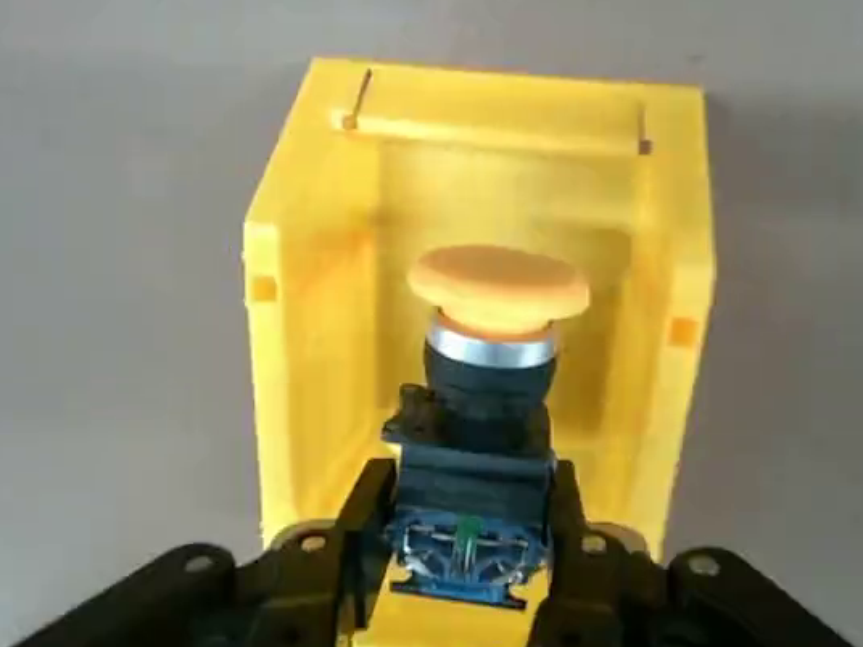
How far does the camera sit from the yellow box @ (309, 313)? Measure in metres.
around 0.17 m
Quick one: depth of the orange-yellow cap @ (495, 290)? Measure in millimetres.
around 120 mm
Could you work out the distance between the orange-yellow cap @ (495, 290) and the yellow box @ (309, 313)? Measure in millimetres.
around 73 mm
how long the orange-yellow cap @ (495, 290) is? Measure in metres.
around 0.04 m
